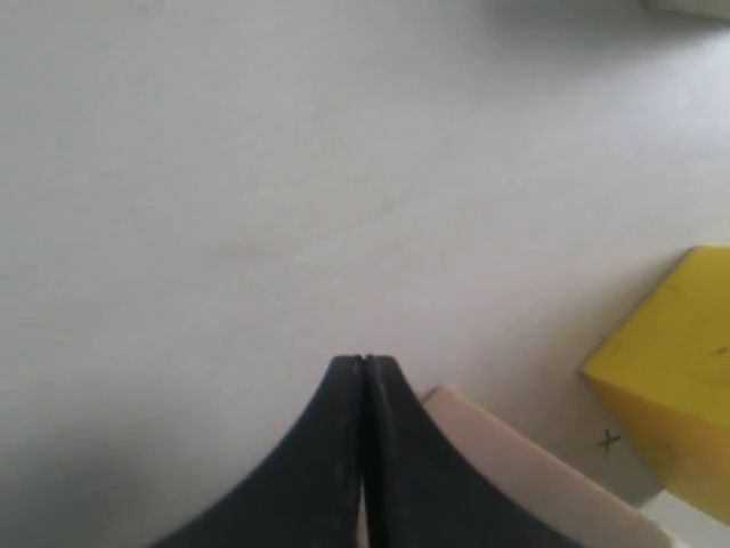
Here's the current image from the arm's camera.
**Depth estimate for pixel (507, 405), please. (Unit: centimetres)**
16.8

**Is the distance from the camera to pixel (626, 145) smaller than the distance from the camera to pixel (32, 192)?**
No

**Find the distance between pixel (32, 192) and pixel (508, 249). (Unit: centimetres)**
12.2

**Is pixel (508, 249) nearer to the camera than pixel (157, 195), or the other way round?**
pixel (157, 195)

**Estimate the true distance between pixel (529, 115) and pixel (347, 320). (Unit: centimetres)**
7.9

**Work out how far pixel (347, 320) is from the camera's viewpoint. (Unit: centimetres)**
14.9

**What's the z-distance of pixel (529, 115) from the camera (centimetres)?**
16.4

